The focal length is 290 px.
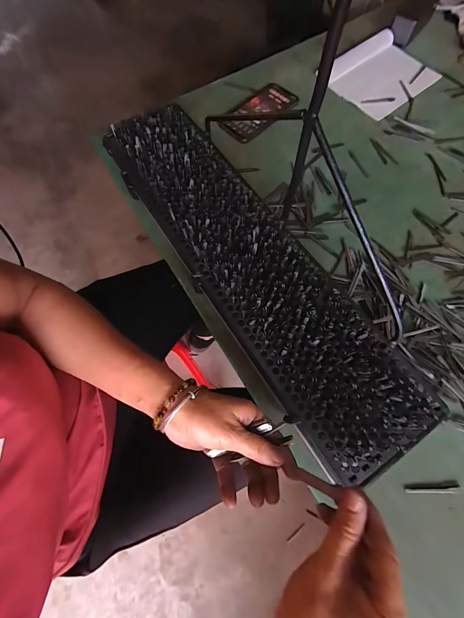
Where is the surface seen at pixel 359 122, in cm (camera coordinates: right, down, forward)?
(24.8, -36.6, 55.2)

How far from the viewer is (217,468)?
28.8 centimetres

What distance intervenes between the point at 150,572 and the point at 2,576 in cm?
85.2

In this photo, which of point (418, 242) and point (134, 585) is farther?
point (134, 585)

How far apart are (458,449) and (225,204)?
43.3 centimetres

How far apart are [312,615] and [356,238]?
1.479ft

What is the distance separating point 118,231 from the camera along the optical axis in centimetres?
116.9

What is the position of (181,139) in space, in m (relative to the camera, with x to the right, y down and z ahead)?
(-0.078, -0.261, 0.433)

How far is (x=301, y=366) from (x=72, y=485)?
281 millimetres

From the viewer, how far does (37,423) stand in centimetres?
24.3

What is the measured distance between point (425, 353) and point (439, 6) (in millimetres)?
804

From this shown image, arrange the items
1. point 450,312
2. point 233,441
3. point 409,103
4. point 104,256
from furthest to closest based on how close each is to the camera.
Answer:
point 104,256 > point 409,103 > point 450,312 > point 233,441

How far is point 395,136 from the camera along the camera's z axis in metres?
0.553

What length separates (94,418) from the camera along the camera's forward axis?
0.345 metres

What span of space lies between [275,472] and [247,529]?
0.754 m

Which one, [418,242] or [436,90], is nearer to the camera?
[418,242]

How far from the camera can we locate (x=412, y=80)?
59.9cm

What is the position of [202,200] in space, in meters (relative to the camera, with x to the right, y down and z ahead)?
(-0.041, -0.152, 0.394)

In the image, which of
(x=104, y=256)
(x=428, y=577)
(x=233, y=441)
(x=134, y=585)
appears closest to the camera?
(x=233, y=441)

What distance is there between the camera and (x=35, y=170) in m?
1.467

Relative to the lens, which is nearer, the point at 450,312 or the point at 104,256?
the point at 450,312

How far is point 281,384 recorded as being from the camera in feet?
1.072

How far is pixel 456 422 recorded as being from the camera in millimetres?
369
